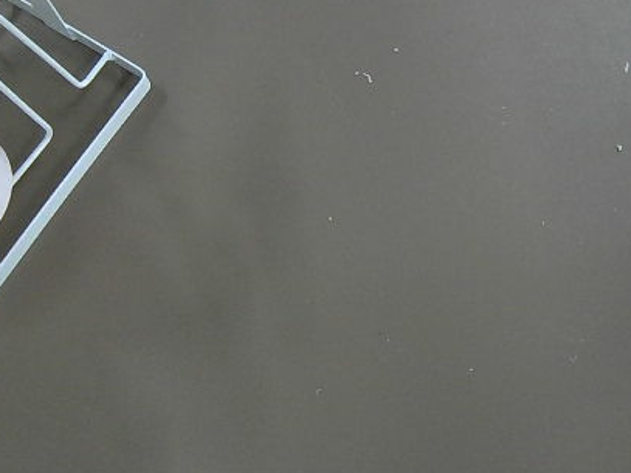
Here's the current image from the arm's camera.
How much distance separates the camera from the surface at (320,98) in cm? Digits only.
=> 43.2
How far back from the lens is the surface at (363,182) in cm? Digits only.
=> 42.1
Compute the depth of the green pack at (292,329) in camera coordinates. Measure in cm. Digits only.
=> No green pack in view.
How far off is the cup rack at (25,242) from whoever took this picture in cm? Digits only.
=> 40.8
